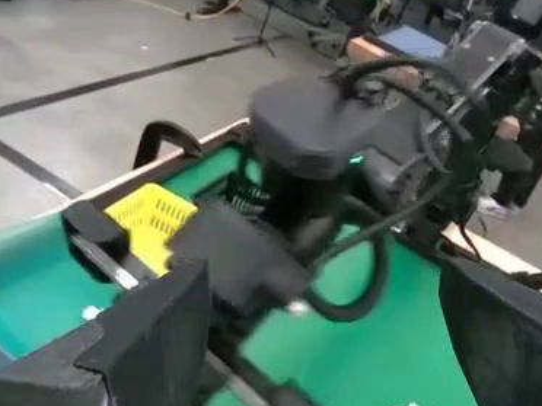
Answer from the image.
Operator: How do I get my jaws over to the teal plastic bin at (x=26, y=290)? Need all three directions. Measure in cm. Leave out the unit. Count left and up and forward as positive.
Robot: (+25.9, -18.3, +30.0)
